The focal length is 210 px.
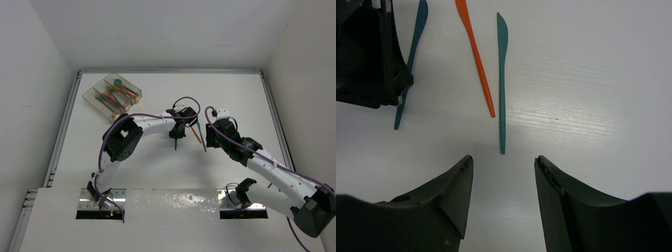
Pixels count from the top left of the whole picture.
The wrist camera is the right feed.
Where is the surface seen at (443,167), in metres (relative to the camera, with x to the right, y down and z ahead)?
(-0.082, 0.052, 0.278)

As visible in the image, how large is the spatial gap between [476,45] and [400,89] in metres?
0.112

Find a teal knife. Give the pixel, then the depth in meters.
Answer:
[502, 84], 0.274 meters

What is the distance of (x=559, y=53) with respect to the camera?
273 mm

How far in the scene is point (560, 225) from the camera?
0.080 metres

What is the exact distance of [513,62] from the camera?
0.274m

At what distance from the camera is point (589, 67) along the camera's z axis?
272 mm

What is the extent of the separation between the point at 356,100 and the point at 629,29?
33.2 centimetres

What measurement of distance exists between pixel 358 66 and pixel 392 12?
5.3cm

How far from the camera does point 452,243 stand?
89mm

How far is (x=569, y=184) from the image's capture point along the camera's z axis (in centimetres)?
9.1

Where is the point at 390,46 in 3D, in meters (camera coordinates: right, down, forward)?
(-0.095, -0.069, 0.170)

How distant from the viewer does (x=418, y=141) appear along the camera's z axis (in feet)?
0.915

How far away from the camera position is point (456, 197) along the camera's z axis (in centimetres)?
9.5

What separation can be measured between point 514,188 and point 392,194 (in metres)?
0.165
